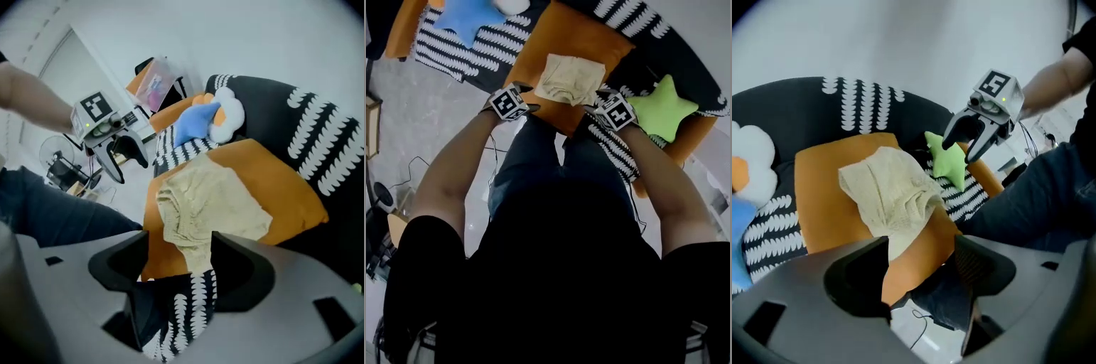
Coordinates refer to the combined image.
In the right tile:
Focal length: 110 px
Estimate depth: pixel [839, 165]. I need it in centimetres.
27.3

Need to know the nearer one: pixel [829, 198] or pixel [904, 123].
pixel [829, 198]

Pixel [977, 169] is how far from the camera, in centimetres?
69.2

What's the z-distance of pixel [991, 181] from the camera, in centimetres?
64.9

